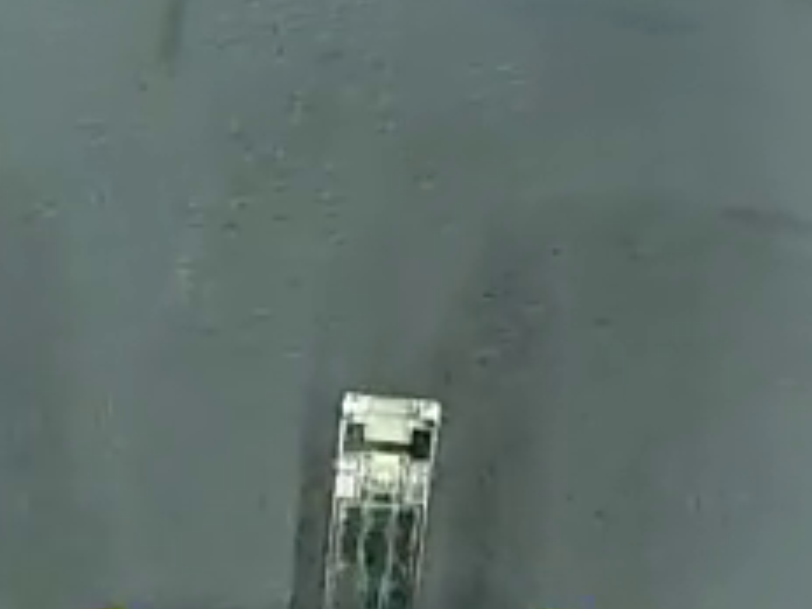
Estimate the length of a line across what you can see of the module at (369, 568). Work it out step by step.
Physical size ≈ 1.6 cm
Endpoints: (322, 563), (423, 574)
Size in pixels = √((423 − 322)² + (574 − 563)²) = 102 px
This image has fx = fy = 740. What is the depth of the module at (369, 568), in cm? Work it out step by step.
Depth = focal length × physical size / size in pixels = 740 × 1.6 / 102 = 11.6 cm
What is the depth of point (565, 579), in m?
0.112
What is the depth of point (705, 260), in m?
0.116
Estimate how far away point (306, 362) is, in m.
0.115
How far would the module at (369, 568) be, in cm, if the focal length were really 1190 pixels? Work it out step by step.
Depth = focal length × physical size / size in pixels = 1190 × 1.6 / 102 = 18.7 cm
